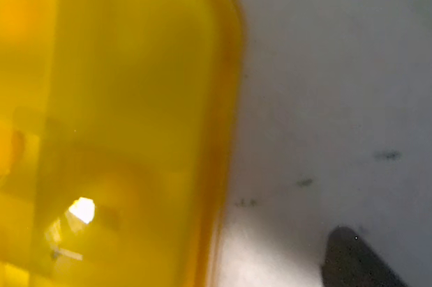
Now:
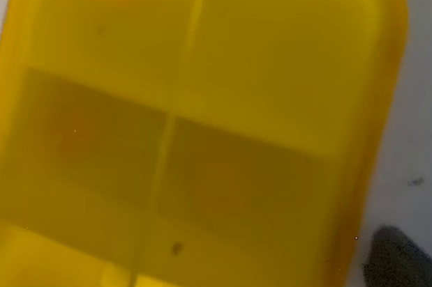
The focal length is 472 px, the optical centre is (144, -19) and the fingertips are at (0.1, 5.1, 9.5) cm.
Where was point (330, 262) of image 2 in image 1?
[197, 261]
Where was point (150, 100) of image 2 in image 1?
[30, 125]
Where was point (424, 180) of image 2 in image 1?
[313, 180]
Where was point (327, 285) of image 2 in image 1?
[195, 283]
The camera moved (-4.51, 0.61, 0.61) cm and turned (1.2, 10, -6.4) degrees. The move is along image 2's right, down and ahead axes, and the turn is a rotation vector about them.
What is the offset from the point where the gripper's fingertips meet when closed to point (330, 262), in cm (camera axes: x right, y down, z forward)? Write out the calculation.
In image 1: (197, 261)
Lens distortion: small
With the camera's turn undone = (197, 261) rotated by (-1.2, -10, 6.4) degrees = (82, 275)
Disparity in x = 82 - 330 = -248 px
Pixels from centre = 82 - 144 = -62 px
Depth = (focal length × move right - pixels from centre × move ahead) / disparity = (472 × (-4.51) - (-62) × 0.61) / (-248) = (-2128.72 - (-37.82)) / (-248) = -2090.9 / (-248) = 8.4 cm
Right of the camera ≈ 3.3 cm
Down from the camera ≈ 4.7 cm
From the fingertips = (right, down, depth) - fingertips = (3.3, 4.7, 8.4) - (0.1, 5.1, 9.5) = (3.2, -0.4, -1.1) cm
Would closing now pinch that exact spot? maybe
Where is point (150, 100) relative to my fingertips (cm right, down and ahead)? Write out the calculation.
In image 1: (30, 125)
Lens distortion: small
With the camera's turn undone = (30, 125) rotated by (-1.2, -10, 6.4) degrees = (-80, 126)
Disparity in x = -80 - 150 = -230 px
Pixels from centre = -80 - 144 = -224 px
Depth = (focal length × move right - pixels from centre × move ahead) / disparity = (472 × (-4.51) - (-224) × 0.61) / (-230) = (-2128.72 - (-136.64)) / (-230) = -1992.08 / (-230) = 8.7 cm
Right of the camera ≈ 0.1 cm
Down from the camera ≈ 2.0 cm
From the fingertips = (right, down, depth) - fingertips = (0.1, 2.0, 8.7) - (0.1, 5.1, 9.5) = (0.0, -3.1, -0.8) cm
Would closing now pinch that exact spot? no
